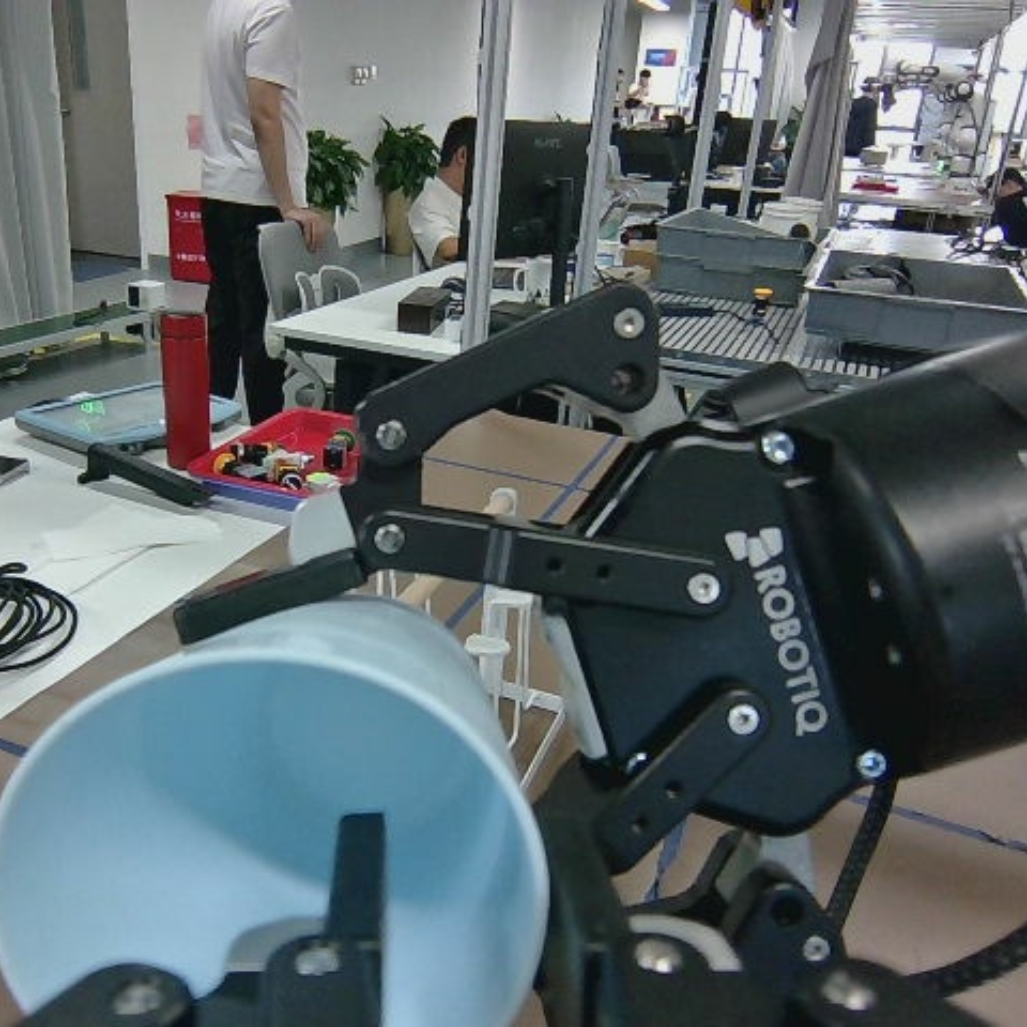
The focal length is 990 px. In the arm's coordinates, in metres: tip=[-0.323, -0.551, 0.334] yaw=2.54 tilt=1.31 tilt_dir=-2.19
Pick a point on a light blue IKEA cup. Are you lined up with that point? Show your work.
Light blue IKEA cup: pixel (165, 824)
Where the gripper would land if lowered vertically: (473, 924)
Gap right in the picture ≈ -0.056 m
Gap up in the picture ≈ 0.023 m
Picture right, in the arm's axes = (cos(yaw), sin(yaw)) = (cos(2.54), sin(2.54)) = (-0.824, 0.566)
Picture up, in the arm's axes = (-sin(yaw), cos(yaw)) = (-0.566, -0.824)
Move = gap right × picture right + gap up × picture up = -0.056 × (-0.824, 0.566) + 0.023 × (-0.566, -0.824) = (0.033, -0.051) m
Goal = tip + move = (-0.323, -0.551) + (0.033, -0.051) = (-0.290, -0.602) m
Length of the move = √(0.033² + (-0.051)²) = 0.061 m
Lined up (within 0.02 m)? 0.061 ≥ 0.02, so no
